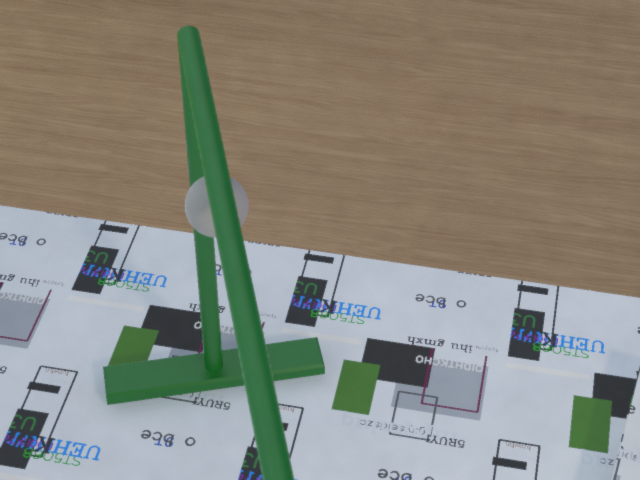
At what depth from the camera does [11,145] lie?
7.579ft

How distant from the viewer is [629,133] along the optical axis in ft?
7.656

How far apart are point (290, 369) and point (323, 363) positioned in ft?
0.082

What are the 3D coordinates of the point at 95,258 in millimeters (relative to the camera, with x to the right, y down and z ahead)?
(-179, 15, 1148)

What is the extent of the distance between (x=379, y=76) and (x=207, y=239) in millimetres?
1520

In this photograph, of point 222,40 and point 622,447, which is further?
point 222,40

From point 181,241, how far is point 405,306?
19.2 cm

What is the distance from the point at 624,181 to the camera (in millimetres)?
2251

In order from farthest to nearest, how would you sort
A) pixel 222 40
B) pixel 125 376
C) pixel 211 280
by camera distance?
1. pixel 222 40
2. pixel 125 376
3. pixel 211 280

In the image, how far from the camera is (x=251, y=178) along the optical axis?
2.255 metres

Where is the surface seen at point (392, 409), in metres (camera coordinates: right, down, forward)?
(0.052, 0.122, 1.039)

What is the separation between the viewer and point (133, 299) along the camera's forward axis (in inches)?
43.95

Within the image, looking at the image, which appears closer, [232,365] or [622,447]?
[622,447]

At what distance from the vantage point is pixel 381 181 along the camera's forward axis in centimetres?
225.0

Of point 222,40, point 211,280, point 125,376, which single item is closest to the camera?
point 211,280

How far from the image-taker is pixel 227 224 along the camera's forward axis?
0.721 m

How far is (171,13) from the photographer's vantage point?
8.423 feet

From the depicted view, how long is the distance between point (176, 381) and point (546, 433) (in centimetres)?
26.8

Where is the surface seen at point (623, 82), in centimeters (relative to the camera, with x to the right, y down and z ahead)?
(51.2, -26.6, 242.8)

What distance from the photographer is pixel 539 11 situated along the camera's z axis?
8.442 feet

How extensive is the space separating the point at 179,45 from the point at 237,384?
30.7 centimetres

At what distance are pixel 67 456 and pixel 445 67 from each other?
1565 millimetres
